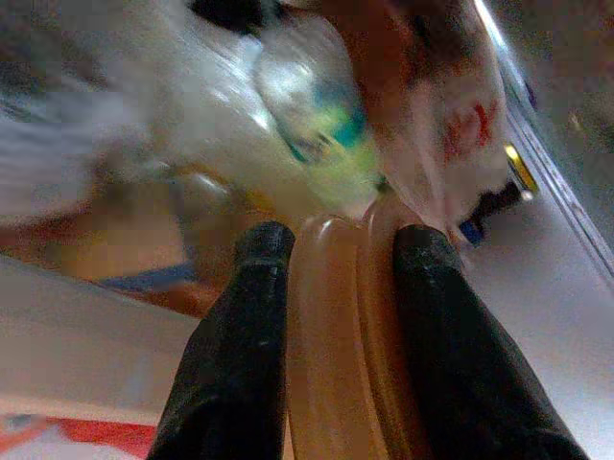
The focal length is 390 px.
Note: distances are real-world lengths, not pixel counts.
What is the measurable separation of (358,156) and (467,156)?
135 mm

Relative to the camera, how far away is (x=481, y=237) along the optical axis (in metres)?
0.466

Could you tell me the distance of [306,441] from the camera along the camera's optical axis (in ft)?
0.227

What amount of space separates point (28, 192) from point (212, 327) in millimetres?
162

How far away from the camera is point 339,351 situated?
0.073m

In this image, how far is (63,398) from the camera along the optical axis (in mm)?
97

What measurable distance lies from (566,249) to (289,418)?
0.441 meters

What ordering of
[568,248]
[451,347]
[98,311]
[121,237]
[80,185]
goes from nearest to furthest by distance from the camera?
[451,347] < [98,311] < [80,185] < [121,237] < [568,248]

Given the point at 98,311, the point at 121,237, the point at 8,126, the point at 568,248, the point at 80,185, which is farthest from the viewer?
the point at 568,248

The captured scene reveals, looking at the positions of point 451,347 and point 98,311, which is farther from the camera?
point 98,311

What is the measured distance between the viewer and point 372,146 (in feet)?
0.820

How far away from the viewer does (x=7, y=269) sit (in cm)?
10.1

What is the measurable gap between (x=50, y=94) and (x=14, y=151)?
2.8 centimetres

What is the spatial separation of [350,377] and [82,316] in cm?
8.3

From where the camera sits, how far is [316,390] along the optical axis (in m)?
0.071

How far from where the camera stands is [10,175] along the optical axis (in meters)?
0.163

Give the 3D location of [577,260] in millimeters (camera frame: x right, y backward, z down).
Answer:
(282, -404, 32)

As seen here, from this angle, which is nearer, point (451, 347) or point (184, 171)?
point (451, 347)

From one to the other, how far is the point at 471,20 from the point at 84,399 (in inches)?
12.86

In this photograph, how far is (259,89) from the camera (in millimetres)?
217

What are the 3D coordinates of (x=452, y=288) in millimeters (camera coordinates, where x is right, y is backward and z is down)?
(25, -69, 11)

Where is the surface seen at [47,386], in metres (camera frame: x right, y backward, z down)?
(-0.065, -0.095, 0.039)

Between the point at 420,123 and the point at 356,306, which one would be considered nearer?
the point at 356,306
